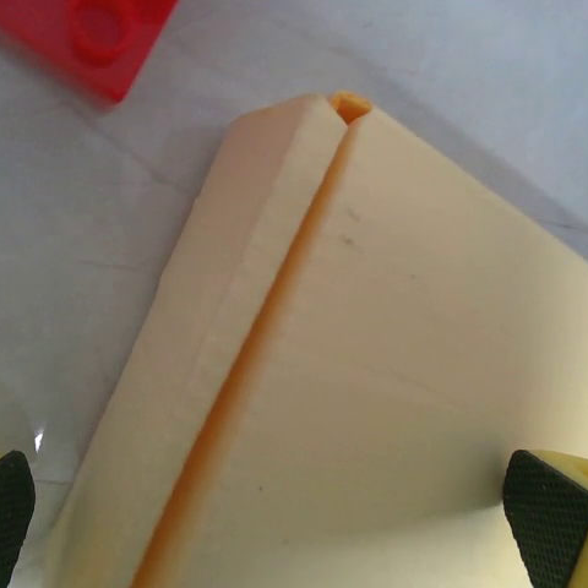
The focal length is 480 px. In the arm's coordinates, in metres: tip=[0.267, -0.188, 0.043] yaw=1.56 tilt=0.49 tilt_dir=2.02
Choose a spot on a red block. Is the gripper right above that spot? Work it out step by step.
Red block: pixel (96, 42)
Going straight down, the gripper lands at: (266, 477)
Gap right in the picture: about -0.025 m
Gap up in the picture: about 0.076 m
Picture right, in the arm's axes = (cos(yaw), sin(yaw)) = (cos(1.56), sin(1.56)) = (0.011, 1.000)
Picture up, in the arm's axes = (-sin(yaw), cos(yaw)) = (-1.000, 0.011)
Move = gap right * picture right + gap up * picture up = -0.025 * (0.011, 1.000) + 0.076 * (-1.000, 0.011) = (-0.076, -0.024) m
Goal = tip + move = (0.267, -0.188) + (-0.076, -0.024) = (0.191, -0.212) m
Distance to move = sqrt((-0.076)^2 + (-0.024)^2) = 0.080 m
Lined up (within 0.02 m)? 0.080 >= 0.02, so no
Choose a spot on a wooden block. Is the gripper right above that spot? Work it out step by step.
Wooden block: pixel (276, 152)
Going straight down, the gripper lands at: (266, 477)
Gap right in the picture: about 0.000 m
Gap up in the picture: about 0.060 m
Picture right, in the arm's axes = (cos(yaw), sin(yaw)) = (cos(1.56), sin(1.56)) = (0.011, 1.000)
Picture up, in the arm's axes = (-sin(yaw), cos(yaw)) = (-1.000, 0.011)
Move = gap right * picture right + gap up * picture up = 0.000 * (0.011, 1.000) + 0.060 * (-1.000, 0.011) = (-0.060, 0.001) m
Goal = tip + move = (0.267, -0.188) + (-0.060, 0.001) = (0.207, -0.187) m
Distance to move = sqrt((-0.060)^2 + 0.001^2) = 0.060 m
Lined up (within 0.02 m)? 0.060 >= 0.02, so no
